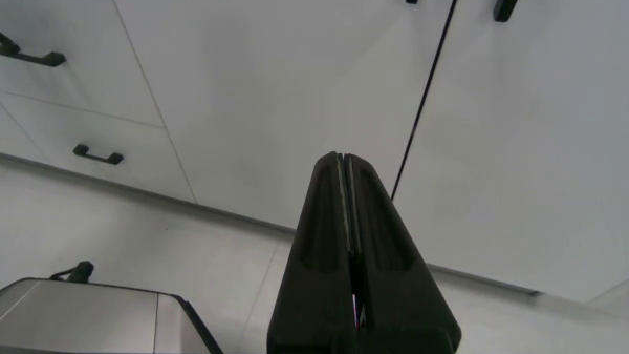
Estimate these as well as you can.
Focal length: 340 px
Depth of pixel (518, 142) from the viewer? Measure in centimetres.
43.2 centimetres
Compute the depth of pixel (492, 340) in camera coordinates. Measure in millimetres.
691 millimetres
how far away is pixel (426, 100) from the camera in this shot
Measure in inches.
16.5 inches
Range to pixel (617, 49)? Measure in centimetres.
32.5 centimetres
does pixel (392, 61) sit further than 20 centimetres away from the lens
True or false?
true
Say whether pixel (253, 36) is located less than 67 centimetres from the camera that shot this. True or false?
true
